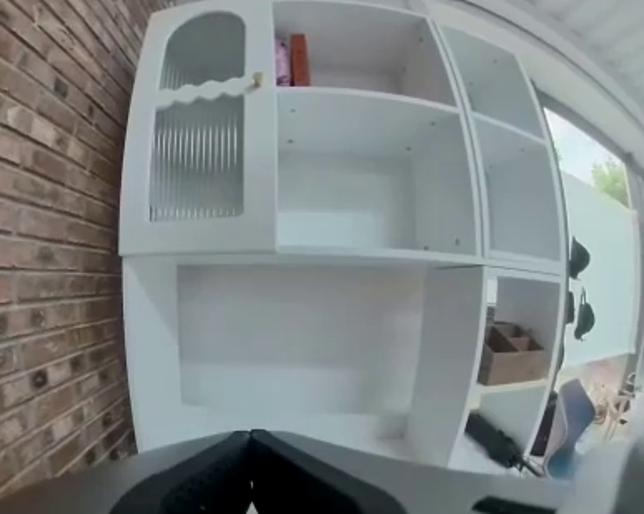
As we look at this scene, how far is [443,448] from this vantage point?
48.4 cm

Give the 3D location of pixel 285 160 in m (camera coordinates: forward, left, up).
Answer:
(0.704, 0.093, 0.272)

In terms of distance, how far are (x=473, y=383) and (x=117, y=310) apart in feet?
2.82

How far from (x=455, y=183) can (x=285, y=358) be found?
0.62m

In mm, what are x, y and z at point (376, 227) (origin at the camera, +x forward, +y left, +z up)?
(730, -152, 84)

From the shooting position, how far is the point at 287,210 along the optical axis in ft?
2.27

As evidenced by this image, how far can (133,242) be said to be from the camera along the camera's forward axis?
376 mm

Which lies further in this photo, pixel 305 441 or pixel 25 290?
pixel 25 290

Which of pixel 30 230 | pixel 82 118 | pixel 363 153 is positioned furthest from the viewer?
pixel 363 153

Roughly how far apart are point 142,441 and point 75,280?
0.39 meters

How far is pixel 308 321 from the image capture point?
27.91 inches

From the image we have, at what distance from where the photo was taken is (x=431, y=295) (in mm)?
671

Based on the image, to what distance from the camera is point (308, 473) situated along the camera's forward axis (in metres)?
0.06

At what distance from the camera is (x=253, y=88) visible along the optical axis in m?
0.44

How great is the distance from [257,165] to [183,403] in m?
0.70

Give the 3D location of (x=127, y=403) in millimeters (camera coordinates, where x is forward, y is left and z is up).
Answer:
(480, 532, -400)

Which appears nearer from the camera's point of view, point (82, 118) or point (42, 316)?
point (42, 316)

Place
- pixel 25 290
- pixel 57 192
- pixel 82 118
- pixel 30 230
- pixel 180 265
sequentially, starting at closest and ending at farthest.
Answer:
pixel 25 290, pixel 30 230, pixel 57 192, pixel 82 118, pixel 180 265

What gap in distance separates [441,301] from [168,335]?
2.290 feet

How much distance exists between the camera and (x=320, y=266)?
72.8cm

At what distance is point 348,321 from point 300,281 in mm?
183

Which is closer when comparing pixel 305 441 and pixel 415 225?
pixel 305 441

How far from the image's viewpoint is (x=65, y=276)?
330 millimetres
